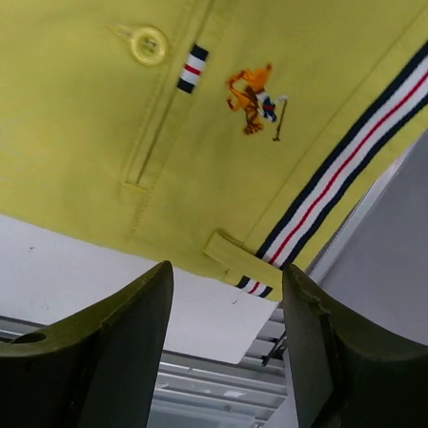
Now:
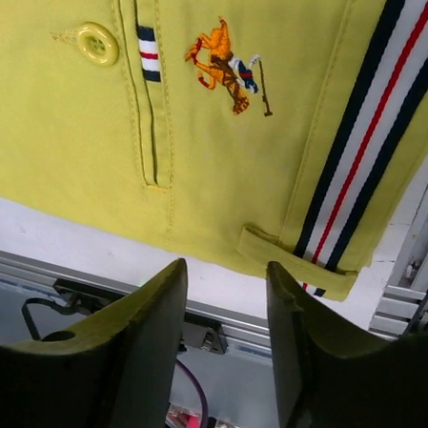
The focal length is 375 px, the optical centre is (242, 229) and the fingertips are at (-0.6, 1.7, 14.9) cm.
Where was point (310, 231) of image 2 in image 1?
[274, 239]
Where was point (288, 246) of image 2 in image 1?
[251, 250]
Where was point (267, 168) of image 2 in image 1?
[254, 183]
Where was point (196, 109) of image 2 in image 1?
[212, 123]
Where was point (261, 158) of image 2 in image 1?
[252, 174]
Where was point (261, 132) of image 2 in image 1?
[262, 153]
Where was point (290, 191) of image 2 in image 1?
[268, 204]
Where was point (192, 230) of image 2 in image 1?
[161, 232]
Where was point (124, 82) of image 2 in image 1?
[154, 84]
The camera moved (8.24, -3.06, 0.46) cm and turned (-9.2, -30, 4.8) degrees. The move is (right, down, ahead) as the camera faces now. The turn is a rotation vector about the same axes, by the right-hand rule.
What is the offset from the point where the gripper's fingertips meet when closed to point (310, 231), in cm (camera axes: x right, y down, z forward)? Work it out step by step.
In image 1: (274, 239)
Lens distortion: small
With the camera's turn undone = (274, 239) rotated by (9.2, 30, -4.8) degrees = (503, 160)
Parallax in x = 503 − 310 = 193 px
Pixels from centre = 503 − 242 = 261 px
Depth = (focal length × move right − pixels from centre × move ahead) / parallax = (375 × 8.24 − 261 × 0.46) / 193 = (3090 − 120.06) / 193 = 2969.94 / 193 = 15.4 cm
Right of the camera = (x − centre x) × depth / focal length = (310 − 242) × 15.4 / 375 = 2.8 cm
Down from the camera = (y − centre y) × depth / focal length = (231 − 229) × 15.4 / 375 = 0.1 cm
From the fingertips = (right, down, depth) − fingertips = (2.8, 0.1, 15.4) − (-0.6, 1.7, 14.9) = (3.4, -1.6, 0.5) cm
Would closing now pinch that exact spot? no
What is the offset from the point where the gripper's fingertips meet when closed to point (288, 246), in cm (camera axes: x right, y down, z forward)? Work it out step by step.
In image 1: (251, 250)
Lens distortion: small
With the camera's turn undone = (251, 250) rotated by (9.2, 30, -4.8) degrees = (471, 176)
Parallax in x = 471 − 288 = 183 px
Pixels from centre = 471 − 242 = 229 px
Depth = (focal length × move right − pixels from centre × move ahead) / parallax = (375 × 8.24 − 229 × 0.46) / 183 = (3090 − 105.34) / 183 = 2984.66 / 183 = 16.3 cm
Right of the camera = (x − centre x) × depth / focal length = (288 − 242) × 16.3 / 375 = 2.0 cm
Down from the camera = (y − centre y) × depth / focal length = (246 − 229) × 16.3 / 375 = 0.7 cm
From the fingertips = (right, down, depth) − fingertips = (2.0, 0.7, 16.3) − (-0.6, 1.7, 14.9) = (2.6, -1.0, 1.4) cm
Would closing now pinch that exact spot? no
